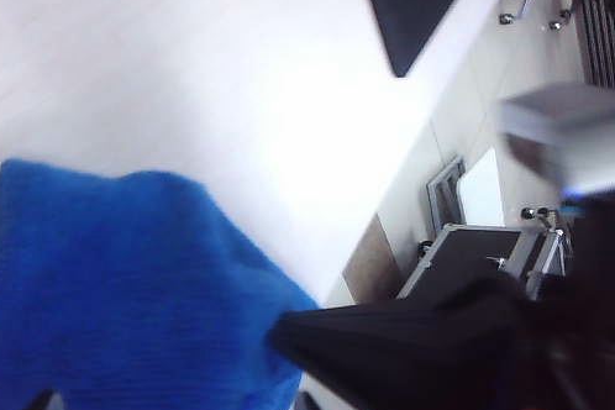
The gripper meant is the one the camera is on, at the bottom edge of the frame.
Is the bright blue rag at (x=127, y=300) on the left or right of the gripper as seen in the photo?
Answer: To reach the bright blue rag at (x=127, y=300), the hand has to go left.
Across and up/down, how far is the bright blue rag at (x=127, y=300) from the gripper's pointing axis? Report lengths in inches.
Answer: To line the gripper up with the bright blue rag at (x=127, y=300) in its own frame, it should move 1 inch left and 2 inches down.
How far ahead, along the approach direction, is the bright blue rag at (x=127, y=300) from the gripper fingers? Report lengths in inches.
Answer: In the pointing direction, the distance still to close between the jaws and the bright blue rag at (x=127, y=300) is 3 inches.
